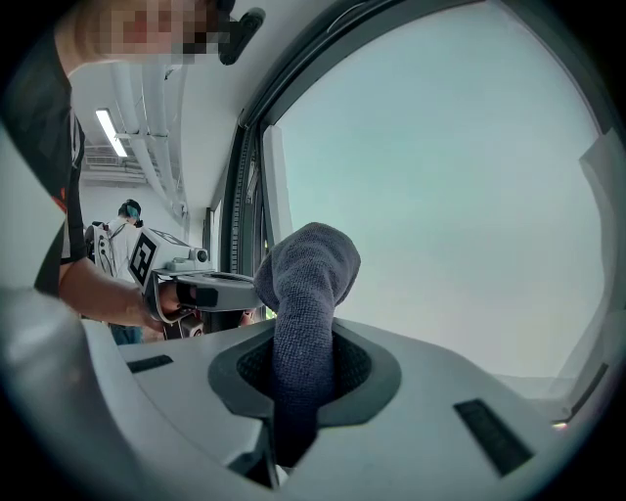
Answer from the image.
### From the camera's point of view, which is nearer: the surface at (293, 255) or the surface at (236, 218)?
surface at (293, 255)

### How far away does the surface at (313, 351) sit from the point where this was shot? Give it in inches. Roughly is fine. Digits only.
3

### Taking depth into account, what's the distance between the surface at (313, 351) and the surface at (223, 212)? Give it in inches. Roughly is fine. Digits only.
19

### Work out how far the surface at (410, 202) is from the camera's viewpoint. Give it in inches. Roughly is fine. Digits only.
8

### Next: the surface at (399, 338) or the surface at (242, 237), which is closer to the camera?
surface at (399, 338)

